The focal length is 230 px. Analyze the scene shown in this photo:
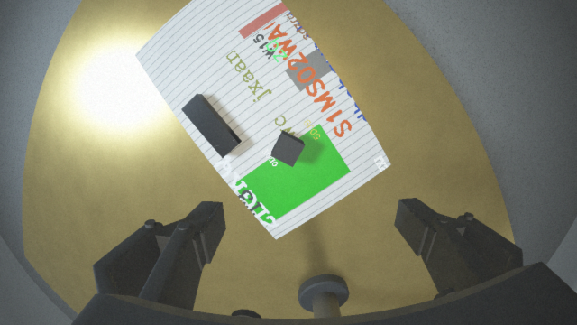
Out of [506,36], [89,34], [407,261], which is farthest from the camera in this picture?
[506,36]

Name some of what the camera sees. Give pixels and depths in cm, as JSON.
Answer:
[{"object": "block", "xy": [288, 148], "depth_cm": 26.2}]

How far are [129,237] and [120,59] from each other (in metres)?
0.321

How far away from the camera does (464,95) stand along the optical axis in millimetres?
1065

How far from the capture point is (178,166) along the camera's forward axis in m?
0.297

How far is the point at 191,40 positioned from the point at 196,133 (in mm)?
124

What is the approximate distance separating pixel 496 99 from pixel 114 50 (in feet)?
6.189

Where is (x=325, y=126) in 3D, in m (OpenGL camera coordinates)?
(0.047, 0.045, -0.285)

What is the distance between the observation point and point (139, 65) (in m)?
0.255

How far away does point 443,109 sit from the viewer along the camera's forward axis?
279mm

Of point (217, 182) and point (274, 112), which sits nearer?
point (274, 112)

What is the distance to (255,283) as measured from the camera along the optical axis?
1.172 ft

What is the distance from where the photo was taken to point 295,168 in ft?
0.983

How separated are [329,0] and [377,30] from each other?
0.240ft

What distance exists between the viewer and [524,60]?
0.966m

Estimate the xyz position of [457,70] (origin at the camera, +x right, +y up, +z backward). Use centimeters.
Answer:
(100.3, 54.3, -102.5)

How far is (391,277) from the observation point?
364 millimetres
